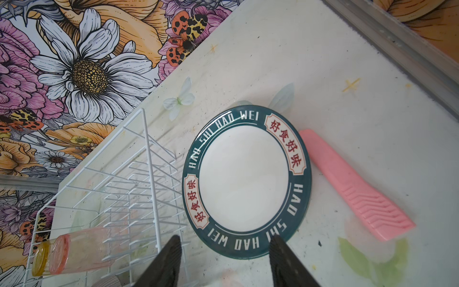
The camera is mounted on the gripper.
If the gripper slid straight sideways into the pink ribbed handle, which side of the pink ribbed handle, as the camera sees it, would take the hit, right or left?
=> left
Which half of a non-mirrored copy of this photo contains the pink ribbed handle, left or right?
=> right
